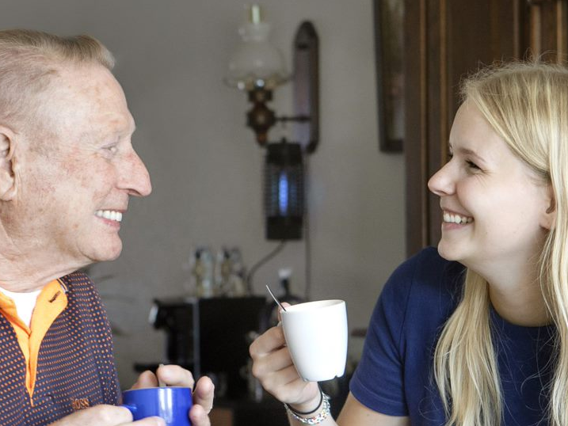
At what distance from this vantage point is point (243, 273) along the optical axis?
400cm

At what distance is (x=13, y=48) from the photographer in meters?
1.24

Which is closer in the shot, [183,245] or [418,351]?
[418,351]

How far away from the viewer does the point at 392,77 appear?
3466 mm

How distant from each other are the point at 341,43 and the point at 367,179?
19.4 inches

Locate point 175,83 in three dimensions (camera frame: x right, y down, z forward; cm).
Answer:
(-46, -55, 446)

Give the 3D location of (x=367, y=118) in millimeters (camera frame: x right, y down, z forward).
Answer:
(285, -321, 3623)

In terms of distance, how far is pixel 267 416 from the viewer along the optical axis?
11.0 feet

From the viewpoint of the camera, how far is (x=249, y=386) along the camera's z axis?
139 inches

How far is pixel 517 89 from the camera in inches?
54.9

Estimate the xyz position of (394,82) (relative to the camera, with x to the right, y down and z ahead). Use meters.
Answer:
(0.36, -0.42, 3.46)

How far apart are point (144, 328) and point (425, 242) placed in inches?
85.8

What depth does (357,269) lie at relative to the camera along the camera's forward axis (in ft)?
12.0

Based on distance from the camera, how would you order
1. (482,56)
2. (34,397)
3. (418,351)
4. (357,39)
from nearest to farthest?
(34,397) < (418,351) < (482,56) < (357,39)

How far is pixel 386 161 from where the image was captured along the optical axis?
140 inches

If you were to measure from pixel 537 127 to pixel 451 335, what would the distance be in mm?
310

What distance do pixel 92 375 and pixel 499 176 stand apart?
599 millimetres

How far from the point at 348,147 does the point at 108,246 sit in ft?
8.16

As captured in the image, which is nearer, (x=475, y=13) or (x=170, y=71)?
(x=475, y=13)

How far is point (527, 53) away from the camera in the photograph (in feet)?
8.22

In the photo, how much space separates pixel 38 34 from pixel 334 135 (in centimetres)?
251

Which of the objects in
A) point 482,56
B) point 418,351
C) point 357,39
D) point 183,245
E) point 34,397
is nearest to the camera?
point 34,397

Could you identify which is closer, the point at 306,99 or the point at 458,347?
the point at 458,347
